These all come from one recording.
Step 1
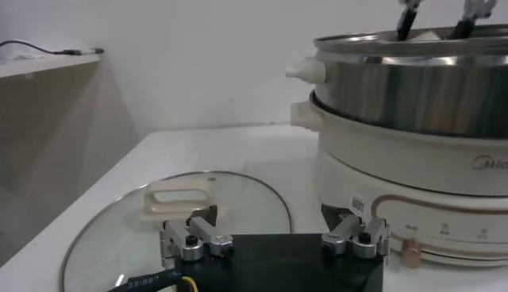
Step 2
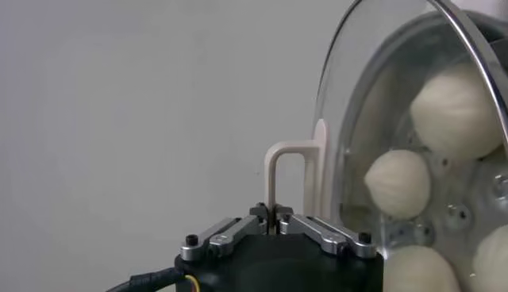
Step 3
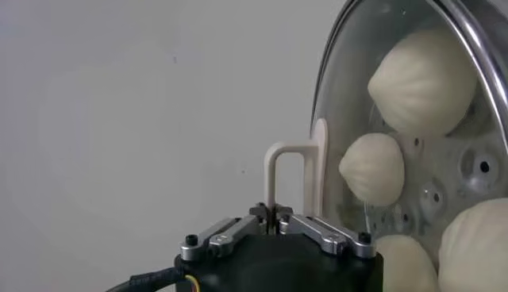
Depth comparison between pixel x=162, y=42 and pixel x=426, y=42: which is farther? pixel x=162, y=42
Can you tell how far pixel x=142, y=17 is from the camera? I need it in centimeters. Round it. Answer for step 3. 49
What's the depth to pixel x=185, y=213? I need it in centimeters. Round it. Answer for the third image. 56
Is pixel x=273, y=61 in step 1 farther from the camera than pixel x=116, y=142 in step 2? yes
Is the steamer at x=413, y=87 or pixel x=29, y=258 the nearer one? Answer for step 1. steamer at x=413, y=87
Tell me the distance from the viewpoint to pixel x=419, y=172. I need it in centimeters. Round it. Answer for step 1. 23
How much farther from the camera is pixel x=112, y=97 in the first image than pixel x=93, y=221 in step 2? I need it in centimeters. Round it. 11
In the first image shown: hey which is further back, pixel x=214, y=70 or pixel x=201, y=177 pixel x=214, y=70
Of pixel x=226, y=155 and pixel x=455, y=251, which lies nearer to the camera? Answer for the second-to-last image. pixel x=455, y=251
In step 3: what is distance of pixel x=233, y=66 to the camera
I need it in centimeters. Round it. 51
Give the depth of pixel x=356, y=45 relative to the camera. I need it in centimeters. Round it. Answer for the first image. 23
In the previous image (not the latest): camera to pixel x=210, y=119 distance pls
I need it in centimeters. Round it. 54
